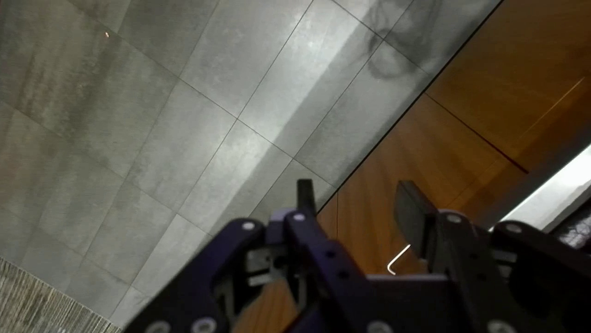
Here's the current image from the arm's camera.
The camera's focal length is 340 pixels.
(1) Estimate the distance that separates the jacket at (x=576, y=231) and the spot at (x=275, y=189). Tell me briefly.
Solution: Around 1.31 metres, point to point.
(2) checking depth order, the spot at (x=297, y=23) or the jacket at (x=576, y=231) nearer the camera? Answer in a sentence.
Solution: That's the jacket at (x=576, y=231).
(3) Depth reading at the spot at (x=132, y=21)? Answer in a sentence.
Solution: The spot at (x=132, y=21) sits about 1.49 metres away.
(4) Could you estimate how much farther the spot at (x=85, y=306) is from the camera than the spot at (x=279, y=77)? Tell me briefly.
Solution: 0.67 metres behind.
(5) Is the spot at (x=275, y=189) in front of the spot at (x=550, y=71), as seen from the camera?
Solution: No
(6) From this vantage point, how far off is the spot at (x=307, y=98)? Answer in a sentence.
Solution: It's 1.51 metres away.
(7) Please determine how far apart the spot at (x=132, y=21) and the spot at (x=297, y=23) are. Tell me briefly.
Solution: Roughly 0.73 metres.
